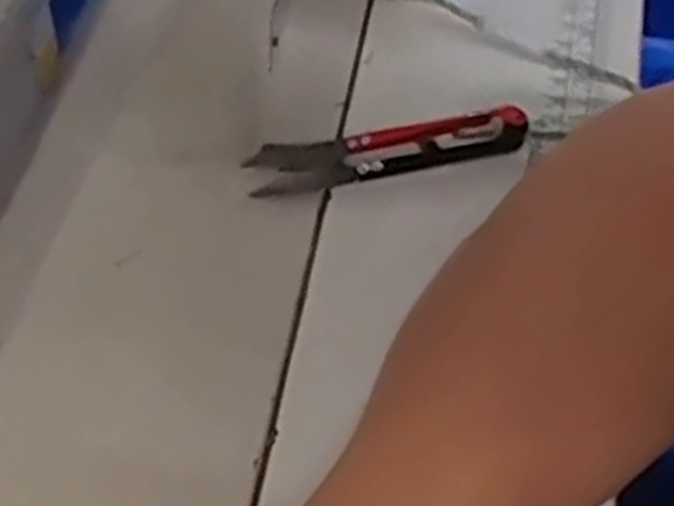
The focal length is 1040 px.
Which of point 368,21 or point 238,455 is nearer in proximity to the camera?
point 238,455

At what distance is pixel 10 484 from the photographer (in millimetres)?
316

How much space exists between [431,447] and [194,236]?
12.0cm

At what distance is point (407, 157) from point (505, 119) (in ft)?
0.128

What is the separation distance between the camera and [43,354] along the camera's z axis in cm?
34.1

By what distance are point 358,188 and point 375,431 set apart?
113 mm

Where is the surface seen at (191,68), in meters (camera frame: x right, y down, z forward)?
(-0.052, -0.066, 0.370)

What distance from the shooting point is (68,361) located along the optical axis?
343 mm

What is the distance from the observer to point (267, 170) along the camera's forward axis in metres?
0.380

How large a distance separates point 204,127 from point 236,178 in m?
0.021

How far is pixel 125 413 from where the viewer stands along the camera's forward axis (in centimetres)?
33.6

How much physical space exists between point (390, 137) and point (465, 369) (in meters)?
0.118

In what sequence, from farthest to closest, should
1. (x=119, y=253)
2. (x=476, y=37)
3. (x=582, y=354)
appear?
(x=476, y=37) > (x=119, y=253) > (x=582, y=354)

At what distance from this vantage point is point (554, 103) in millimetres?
410

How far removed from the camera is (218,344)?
1.151 feet

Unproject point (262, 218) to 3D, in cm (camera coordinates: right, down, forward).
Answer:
(-2.7, -1.2, 37.0)

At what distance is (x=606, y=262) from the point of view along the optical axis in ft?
1.024

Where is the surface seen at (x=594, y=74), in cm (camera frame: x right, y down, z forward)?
(10.1, -7.0, 41.3)

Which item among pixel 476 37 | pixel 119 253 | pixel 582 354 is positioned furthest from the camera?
pixel 476 37

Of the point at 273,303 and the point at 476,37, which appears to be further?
the point at 476,37

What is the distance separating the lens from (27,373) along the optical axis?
33.7cm

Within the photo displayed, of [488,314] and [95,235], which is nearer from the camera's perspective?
[488,314]

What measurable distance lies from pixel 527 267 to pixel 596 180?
3.4cm
